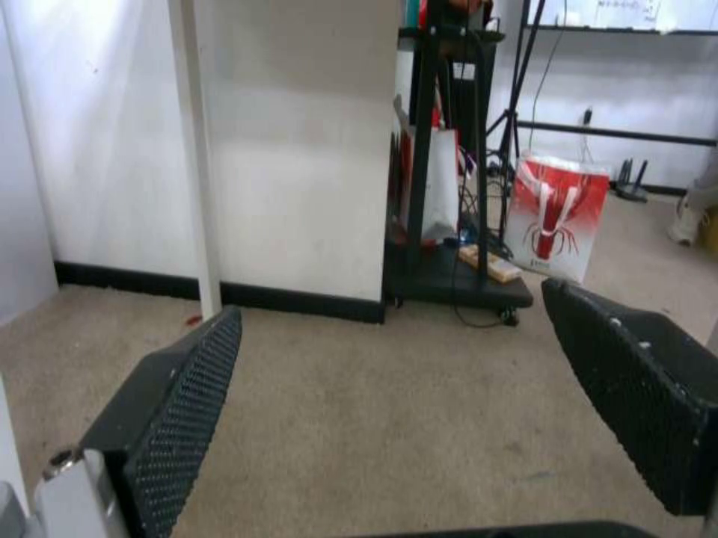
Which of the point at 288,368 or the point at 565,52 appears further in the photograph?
the point at 565,52

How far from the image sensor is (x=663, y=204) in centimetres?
246.1

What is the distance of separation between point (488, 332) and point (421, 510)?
1.678ft

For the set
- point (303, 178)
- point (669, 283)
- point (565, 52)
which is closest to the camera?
point (303, 178)

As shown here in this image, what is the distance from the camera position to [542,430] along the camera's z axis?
0.705m

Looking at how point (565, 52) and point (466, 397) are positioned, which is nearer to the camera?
point (466, 397)

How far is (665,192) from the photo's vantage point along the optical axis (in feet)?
8.883

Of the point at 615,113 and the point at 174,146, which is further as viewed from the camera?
the point at 615,113

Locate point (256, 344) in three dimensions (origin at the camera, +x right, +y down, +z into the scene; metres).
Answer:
(-0.243, 0.119, 0.852)

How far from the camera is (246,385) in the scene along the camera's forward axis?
740 mm

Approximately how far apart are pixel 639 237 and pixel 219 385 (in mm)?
2231

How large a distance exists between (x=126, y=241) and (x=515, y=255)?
1.242m

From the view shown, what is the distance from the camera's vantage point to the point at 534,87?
2631 millimetres

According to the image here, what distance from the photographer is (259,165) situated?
2.845ft

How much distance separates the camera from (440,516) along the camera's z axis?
54.3 cm

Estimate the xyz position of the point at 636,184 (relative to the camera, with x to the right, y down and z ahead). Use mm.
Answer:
(1981, -499, 2627)

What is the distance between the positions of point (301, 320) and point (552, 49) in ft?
8.251

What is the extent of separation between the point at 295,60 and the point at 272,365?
0.501m

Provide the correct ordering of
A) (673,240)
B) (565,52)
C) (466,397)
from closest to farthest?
(466,397)
(673,240)
(565,52)

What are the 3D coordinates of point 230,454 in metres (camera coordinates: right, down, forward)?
(-0.216, 0.222, 0.606)

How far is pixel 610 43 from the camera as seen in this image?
2.509m

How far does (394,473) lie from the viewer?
599mm

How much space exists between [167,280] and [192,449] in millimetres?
1015
